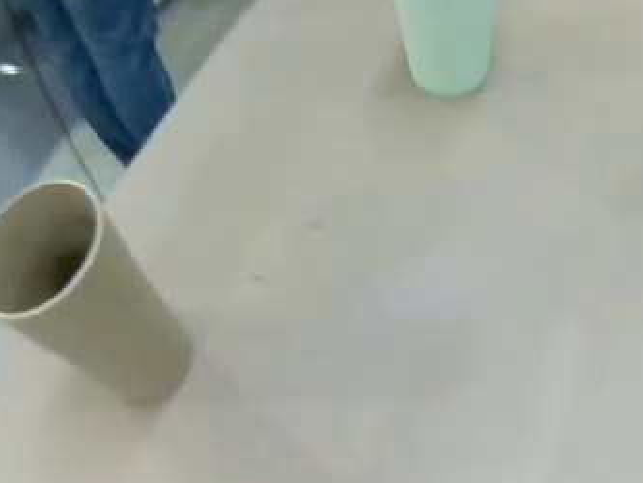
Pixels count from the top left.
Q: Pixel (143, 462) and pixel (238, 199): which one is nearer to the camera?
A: Pixel (143, 462).
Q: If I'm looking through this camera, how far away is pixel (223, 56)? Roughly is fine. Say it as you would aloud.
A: Sixty-five centimetres.
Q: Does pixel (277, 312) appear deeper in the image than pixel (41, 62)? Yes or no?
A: No.
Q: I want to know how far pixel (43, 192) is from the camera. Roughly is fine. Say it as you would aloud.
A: Thirty-eight centimetres.
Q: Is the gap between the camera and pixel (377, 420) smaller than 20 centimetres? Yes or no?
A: No.
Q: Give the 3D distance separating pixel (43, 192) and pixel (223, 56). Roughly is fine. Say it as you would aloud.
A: Thirty-one centimetres.
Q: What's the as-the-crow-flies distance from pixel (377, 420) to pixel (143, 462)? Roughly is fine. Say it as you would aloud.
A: Sixteen centimetres.
